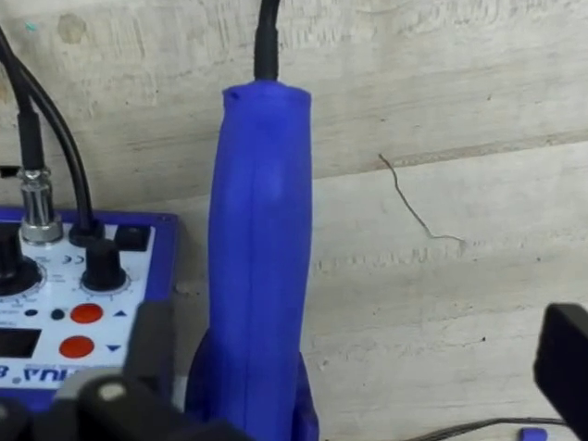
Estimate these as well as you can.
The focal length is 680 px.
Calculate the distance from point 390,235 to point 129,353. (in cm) 23.4
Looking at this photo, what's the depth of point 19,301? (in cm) 25.2
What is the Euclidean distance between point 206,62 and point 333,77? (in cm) 5.6
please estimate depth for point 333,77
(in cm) 30.6
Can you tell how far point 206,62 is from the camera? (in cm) 29.8
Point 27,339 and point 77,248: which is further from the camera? point 77,248
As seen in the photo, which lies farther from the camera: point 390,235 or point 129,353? point 390,235
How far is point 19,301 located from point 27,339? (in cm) 2.4
